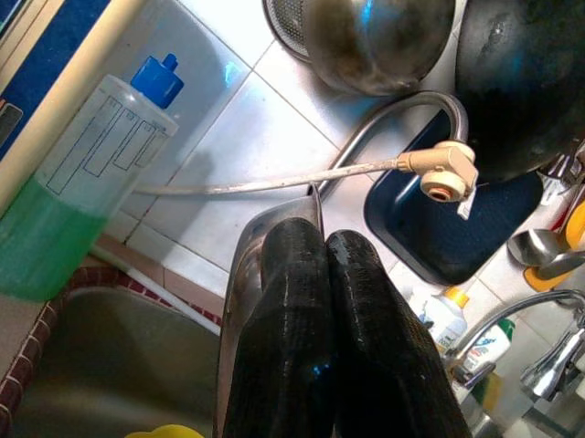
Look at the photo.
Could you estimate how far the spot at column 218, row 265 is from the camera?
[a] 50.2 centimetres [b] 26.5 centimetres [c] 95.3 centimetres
a
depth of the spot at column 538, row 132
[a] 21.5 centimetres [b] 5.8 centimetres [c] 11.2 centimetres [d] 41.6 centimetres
d
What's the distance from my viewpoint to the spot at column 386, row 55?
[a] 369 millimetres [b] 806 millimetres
a
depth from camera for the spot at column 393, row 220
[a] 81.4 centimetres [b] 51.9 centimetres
b
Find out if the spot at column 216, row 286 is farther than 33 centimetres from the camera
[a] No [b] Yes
b
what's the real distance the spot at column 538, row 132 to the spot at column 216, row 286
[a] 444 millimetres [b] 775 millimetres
a
